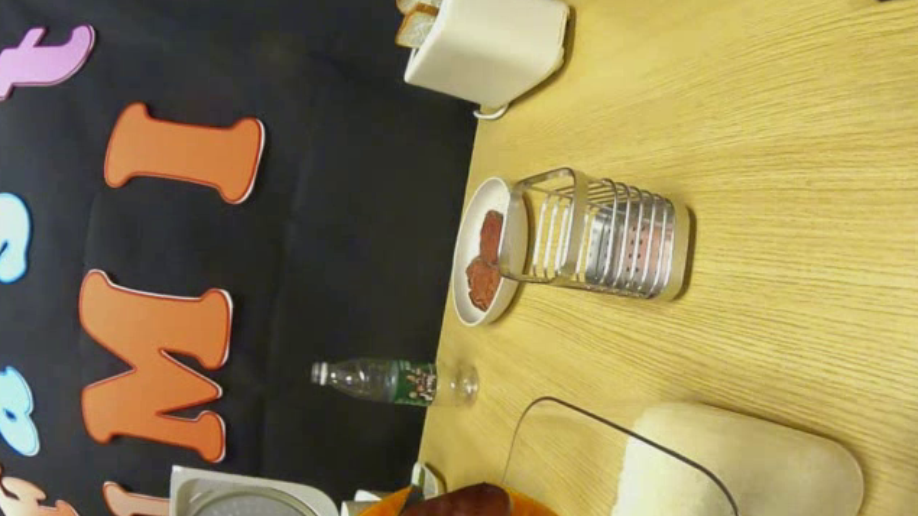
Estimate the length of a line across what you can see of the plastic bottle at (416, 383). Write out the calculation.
Real size ≈ 22.2 cm
Edges: (311, 373), (477, 389)
Size in the image = sqrt((477 - 311)^2 + (389 - 373)^2) = 167 px
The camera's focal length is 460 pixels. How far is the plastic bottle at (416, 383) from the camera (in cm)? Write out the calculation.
Distance from the camera = focal length * real size / size in the image = 460 * 22.2 / 167 = 61.1 cm
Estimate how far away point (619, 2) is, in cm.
37.9
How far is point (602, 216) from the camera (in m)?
0.274
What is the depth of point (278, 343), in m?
0.788
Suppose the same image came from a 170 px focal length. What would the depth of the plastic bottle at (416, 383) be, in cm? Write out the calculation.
Distance from the camera = focal length * real size / size in the image = 170 * 22.2 / 167 = 22.6 cm
